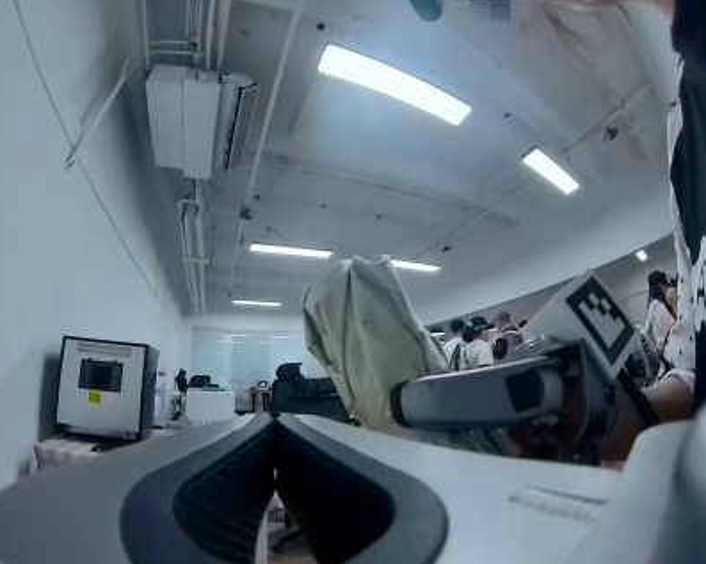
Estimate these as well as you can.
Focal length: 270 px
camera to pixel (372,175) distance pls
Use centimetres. 337
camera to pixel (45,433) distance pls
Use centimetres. 60
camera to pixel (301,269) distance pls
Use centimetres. 586
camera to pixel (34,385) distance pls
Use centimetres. 58
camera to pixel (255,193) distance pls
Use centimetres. 348
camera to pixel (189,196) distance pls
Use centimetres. 242
